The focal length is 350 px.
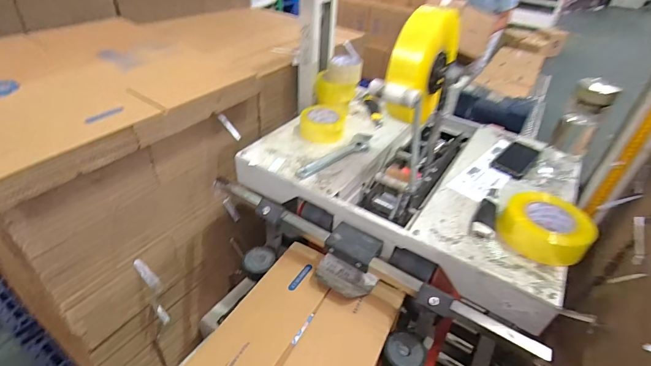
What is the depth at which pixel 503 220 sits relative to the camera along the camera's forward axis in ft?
2.149

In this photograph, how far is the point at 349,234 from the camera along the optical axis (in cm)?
68.9

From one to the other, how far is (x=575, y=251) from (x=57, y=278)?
0.935m

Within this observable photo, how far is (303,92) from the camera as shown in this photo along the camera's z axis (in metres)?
1.030

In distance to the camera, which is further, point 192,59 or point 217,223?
point 217,223

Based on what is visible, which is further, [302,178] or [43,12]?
[43,12]

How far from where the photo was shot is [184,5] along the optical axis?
1284 mm

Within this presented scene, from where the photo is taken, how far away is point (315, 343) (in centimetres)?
60.9

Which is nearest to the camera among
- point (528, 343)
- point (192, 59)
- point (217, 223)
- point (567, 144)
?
point (528, 343)

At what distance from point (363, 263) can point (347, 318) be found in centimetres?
10.4

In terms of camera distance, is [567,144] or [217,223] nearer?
[567,144]

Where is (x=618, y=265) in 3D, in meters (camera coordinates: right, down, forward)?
(0.527, 0.148, 0.635)

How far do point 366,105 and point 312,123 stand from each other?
21.5cm

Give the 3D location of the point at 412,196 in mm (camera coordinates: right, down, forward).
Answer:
(187, 28, 761)

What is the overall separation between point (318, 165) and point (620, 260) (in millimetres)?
594

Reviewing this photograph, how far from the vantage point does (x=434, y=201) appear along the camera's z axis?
0.718 m

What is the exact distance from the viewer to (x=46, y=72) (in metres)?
0.773

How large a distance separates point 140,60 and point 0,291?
123.7cm

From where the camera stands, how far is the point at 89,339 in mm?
790

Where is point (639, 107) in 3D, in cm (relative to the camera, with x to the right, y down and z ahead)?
(56.7, -13.7, 63.8)

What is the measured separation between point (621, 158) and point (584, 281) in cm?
26.2

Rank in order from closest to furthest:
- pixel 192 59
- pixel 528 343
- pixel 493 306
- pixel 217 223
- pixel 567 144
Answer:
1. pixel 528 343
2. pixel 493 306
3. pixel 567 144
4. pixel 192 59
5. pixel 217 223

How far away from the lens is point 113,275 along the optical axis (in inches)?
30.87
